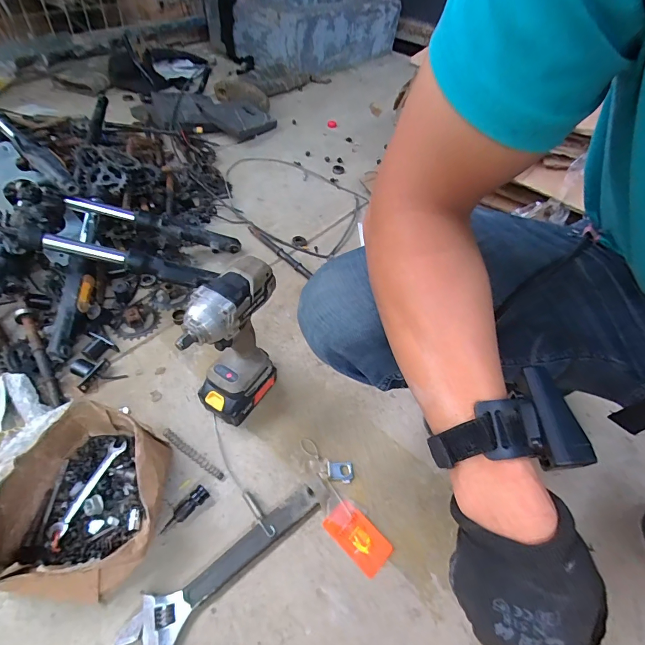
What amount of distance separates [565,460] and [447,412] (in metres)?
0.080

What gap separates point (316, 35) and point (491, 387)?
1.734 m

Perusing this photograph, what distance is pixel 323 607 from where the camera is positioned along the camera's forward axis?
0.454m

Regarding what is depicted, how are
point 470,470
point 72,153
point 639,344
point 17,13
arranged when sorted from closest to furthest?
point 470,470, point 639,344, point 72,153, point 17,13

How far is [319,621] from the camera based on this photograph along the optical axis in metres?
0.445

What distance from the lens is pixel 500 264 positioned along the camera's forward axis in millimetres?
329

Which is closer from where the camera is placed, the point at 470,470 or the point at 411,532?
the point at 470,470

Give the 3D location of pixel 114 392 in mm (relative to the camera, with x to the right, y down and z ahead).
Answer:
(-343, 116, 608)

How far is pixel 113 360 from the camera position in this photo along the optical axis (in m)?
0.647

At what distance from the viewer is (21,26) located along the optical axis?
1256mm

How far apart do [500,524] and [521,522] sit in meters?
0.013

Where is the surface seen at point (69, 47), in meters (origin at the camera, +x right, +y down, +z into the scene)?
(-0.919, -0.999, 1.343)

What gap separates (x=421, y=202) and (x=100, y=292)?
690 millimetres

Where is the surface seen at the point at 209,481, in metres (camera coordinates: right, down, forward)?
(-0.163, 0.229, 0.533)

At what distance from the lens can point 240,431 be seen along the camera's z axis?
58.4 centimetres

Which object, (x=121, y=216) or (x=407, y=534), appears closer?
(x=407, y=534)

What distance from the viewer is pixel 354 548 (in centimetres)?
49.6

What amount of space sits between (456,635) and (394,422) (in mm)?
277

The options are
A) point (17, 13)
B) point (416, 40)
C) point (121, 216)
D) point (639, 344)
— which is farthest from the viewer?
point (416, 40)

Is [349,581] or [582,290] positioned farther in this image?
[349,581]

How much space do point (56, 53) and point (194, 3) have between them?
28.28 inches

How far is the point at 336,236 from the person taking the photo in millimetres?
913

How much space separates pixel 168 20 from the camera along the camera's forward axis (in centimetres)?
161.7
